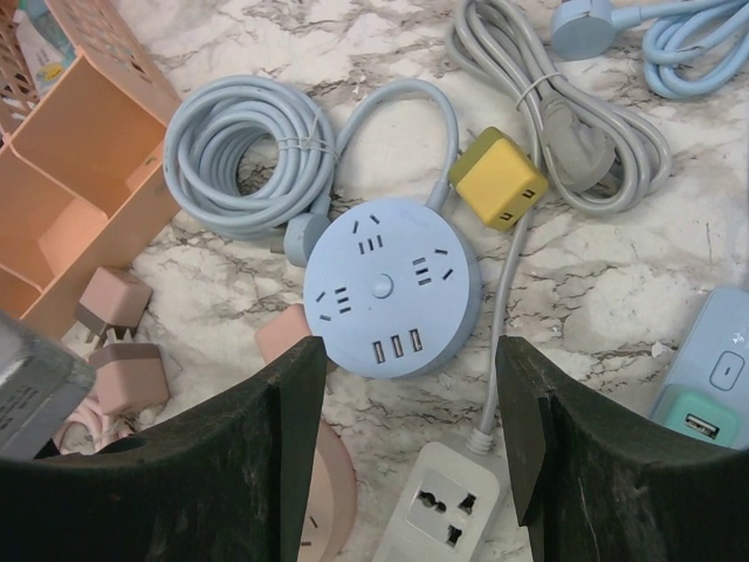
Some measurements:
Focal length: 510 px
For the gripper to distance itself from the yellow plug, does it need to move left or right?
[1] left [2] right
[1]
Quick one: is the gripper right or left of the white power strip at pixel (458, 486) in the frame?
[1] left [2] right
[1]
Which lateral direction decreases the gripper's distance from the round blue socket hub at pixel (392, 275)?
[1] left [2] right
[1]
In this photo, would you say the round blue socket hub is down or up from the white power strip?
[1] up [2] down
[1]
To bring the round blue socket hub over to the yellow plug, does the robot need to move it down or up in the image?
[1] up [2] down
[1]
